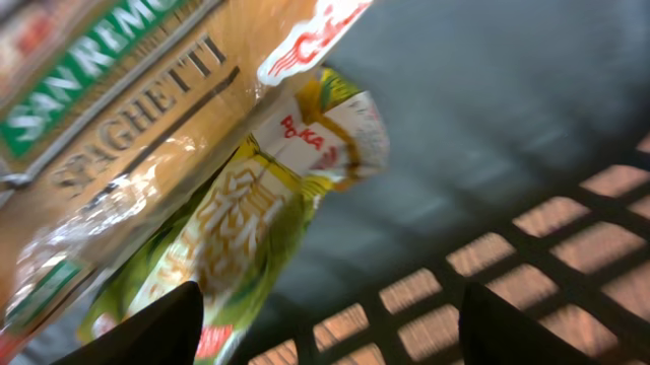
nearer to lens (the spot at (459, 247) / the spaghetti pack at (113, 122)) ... The spaghetti pack at (113, 122).
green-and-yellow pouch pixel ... (255, 217)
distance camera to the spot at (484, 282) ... 0.14 metres.
